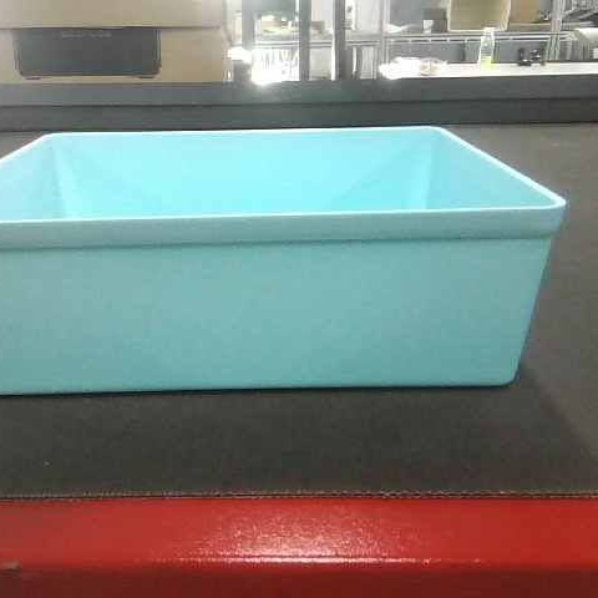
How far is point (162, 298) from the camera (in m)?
0.305
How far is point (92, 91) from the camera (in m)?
1.069
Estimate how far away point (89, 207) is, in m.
0.520
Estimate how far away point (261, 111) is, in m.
1.072
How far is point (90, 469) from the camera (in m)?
0.276
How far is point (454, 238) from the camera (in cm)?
28.7
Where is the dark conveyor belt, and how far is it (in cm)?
(579, 416), 30.3 cm
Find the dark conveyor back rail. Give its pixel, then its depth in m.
(521, 100), 1.050 m
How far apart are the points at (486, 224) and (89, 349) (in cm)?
20.5
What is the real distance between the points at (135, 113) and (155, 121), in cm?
3.7
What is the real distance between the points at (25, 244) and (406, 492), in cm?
20.5
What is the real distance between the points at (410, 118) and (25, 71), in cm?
67.8
